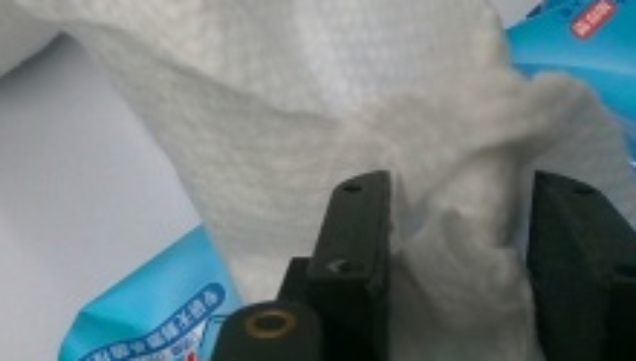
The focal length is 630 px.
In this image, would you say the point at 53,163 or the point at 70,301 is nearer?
the point at 70,301

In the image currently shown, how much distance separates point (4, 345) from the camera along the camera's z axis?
221 millimetres

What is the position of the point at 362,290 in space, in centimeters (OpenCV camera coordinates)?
(0.5, 1.3, 7.4)

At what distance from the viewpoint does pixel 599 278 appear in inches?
2.79

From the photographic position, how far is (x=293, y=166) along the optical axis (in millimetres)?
119

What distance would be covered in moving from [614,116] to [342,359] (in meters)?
0.102

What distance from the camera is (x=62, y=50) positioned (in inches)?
10.27

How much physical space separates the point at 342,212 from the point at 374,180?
0.014m

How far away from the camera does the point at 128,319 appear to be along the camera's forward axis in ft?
0.509

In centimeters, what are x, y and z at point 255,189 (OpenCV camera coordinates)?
(-1.1, 0.2, 12.2)

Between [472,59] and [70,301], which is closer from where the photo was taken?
[472,59]

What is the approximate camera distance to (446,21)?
0.111 metres

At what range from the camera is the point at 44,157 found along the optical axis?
245mm

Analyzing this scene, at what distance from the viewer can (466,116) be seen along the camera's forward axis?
103 millimetres

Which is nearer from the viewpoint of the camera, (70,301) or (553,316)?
(553,316)

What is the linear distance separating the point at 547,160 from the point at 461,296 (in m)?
0.033

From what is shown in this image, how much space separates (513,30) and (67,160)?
0.167 metres
